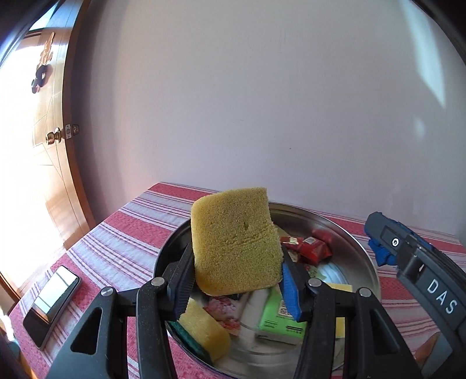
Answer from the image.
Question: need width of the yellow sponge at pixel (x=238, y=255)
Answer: 4.9 centimetres

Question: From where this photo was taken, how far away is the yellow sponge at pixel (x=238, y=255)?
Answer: 9.5 centimetres

